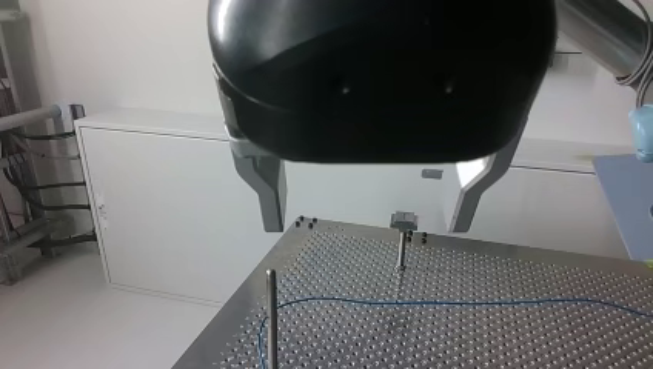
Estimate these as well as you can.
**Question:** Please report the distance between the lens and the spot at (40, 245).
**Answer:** around 6.8 feet

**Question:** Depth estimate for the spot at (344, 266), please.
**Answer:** around 2.8 feet

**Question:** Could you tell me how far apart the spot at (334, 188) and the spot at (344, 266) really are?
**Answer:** around 2.2 feet

